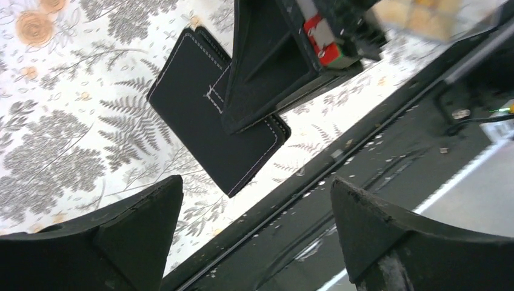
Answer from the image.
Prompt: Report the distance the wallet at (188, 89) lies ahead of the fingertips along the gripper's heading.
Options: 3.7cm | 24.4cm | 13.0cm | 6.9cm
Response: 6.9cm

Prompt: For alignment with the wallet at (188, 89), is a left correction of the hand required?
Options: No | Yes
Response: Yes

